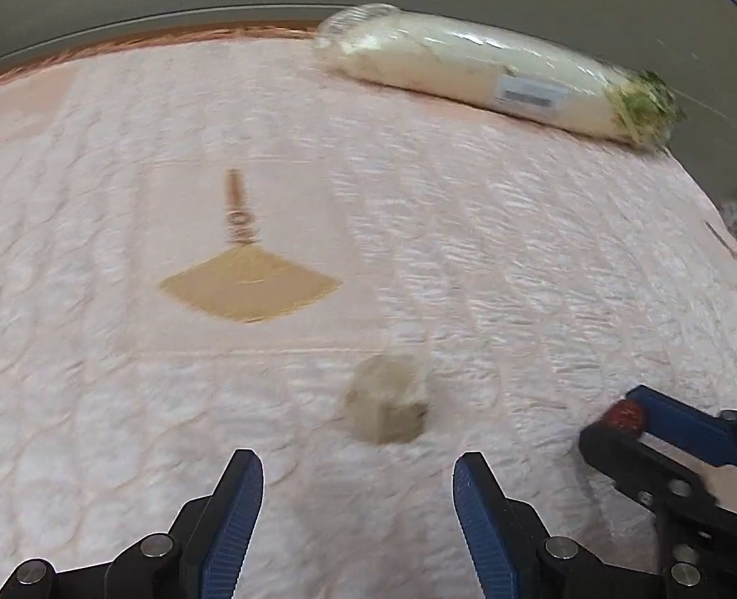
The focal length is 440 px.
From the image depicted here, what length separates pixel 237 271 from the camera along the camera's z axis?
190mm

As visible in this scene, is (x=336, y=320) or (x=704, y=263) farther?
(x=704, y=263)

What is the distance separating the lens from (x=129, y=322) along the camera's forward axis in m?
0.165

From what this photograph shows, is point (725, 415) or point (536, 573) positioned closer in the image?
point (536, 573)

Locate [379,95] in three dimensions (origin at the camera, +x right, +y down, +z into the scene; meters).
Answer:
(0.009, -0.157, 0.314)

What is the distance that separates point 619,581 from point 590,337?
156 mm

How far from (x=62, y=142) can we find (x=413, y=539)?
31.4cm

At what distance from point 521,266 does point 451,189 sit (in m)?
0.064

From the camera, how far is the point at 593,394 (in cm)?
18.0

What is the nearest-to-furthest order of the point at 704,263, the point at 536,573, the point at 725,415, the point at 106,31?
the point at 536,573 → the point at 725,415 → the point at 704,263 → the point at 106,31

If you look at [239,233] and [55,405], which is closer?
[55,405]

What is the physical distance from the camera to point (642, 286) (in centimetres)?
23.4

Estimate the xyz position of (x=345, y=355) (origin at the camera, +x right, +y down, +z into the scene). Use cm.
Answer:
(-0.9, 2.2, 17.3)

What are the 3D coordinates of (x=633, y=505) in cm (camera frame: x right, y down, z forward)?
(11.4, 8.3, 14.8)

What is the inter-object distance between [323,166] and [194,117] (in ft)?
0.341

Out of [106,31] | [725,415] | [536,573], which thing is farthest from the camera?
[106,31]

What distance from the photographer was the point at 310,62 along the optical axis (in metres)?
0.342

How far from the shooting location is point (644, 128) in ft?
1.046

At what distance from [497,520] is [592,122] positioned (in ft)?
1.133

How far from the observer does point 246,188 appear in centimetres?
22.6

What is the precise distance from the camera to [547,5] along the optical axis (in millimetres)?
533

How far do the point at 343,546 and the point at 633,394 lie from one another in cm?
13.1

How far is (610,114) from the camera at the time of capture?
0.308 metres
